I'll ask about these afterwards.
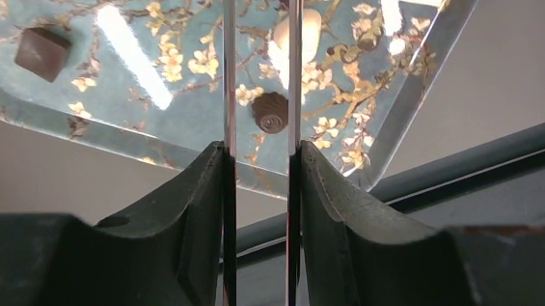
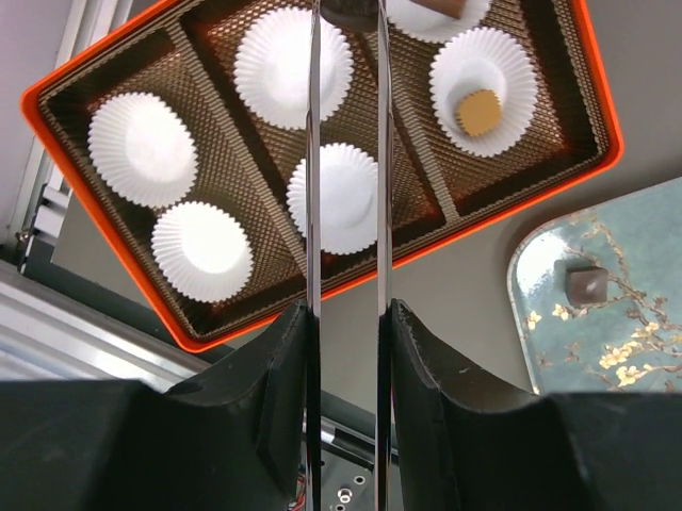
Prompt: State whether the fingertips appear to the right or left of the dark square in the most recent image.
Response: left

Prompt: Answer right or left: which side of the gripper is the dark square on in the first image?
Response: left

